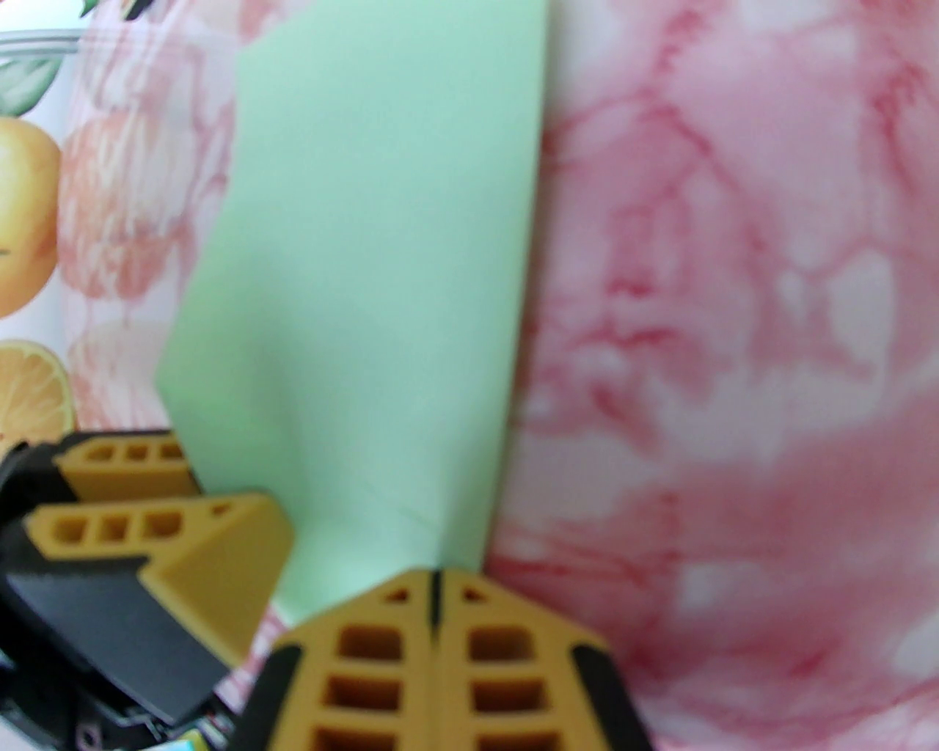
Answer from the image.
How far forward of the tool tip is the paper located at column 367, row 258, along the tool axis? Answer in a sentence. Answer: Only counting the approach direction, the paper located at column 367, row 258 is forward of the fingertip plane by 1.1 inches.
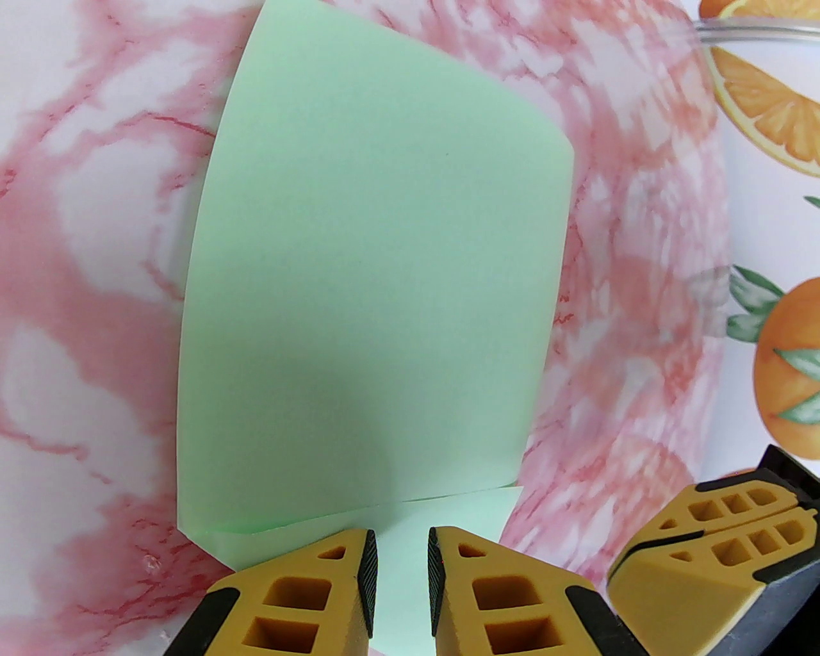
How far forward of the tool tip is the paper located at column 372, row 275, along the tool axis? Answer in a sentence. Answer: Only counting the approach direction, the paper located at column 372, row 275 is forward of the fingertip plane by 0.8 inches.
